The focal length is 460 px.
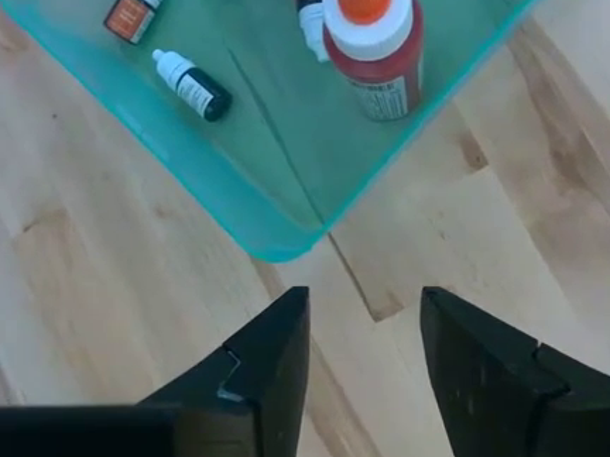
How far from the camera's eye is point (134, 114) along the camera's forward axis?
0.223 meters

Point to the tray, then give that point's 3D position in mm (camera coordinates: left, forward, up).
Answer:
(228, 172), at (41, 252, 30)

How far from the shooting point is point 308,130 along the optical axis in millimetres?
241

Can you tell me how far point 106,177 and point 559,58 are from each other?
0.248 meters

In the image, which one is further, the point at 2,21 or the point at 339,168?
the point at 2,21

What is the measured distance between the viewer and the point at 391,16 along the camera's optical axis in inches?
5.38

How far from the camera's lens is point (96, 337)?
276 millimetres

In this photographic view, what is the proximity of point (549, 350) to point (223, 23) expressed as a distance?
0.236 metres

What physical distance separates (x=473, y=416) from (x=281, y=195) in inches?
7.01

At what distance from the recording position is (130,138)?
0.268 meters

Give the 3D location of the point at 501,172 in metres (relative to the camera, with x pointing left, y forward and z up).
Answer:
(-0.096, 0.219, 0.027)

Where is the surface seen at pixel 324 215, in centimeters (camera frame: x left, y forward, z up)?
(-1.0, 24.0, 0.7)

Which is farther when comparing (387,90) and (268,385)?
(387,90)

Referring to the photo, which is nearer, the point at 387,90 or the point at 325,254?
the point at 387,90

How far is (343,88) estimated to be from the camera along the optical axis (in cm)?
23.6

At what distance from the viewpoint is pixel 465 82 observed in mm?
221

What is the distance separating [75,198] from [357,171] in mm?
167

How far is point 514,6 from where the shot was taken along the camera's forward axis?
0.214m
